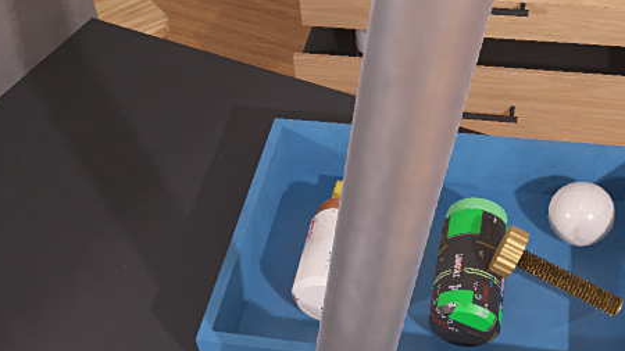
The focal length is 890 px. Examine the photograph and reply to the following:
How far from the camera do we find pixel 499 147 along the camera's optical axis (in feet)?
3.10

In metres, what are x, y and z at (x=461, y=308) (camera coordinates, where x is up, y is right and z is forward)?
(-0.122, 0.136, 0.807)

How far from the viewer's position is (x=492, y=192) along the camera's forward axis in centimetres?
99.1

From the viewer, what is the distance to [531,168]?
0.96 meters

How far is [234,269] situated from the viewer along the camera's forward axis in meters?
0.86

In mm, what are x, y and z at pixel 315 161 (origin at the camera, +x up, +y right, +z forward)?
(16, 4, 1022)

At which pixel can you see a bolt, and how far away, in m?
(549, 272), 0.813 m

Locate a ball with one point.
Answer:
(581, 214)

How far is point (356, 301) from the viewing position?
0.52 meters

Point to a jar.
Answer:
(468, 275)

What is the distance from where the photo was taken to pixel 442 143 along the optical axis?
43.6 centimetres

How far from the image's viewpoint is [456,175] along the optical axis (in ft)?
3.25

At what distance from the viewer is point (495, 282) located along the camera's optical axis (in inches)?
32.77
